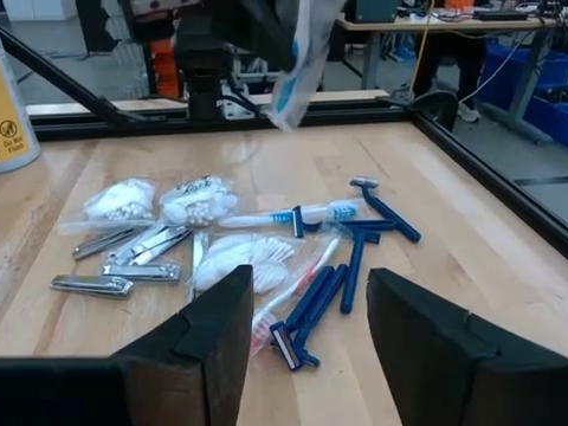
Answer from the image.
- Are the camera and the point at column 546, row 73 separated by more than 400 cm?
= no
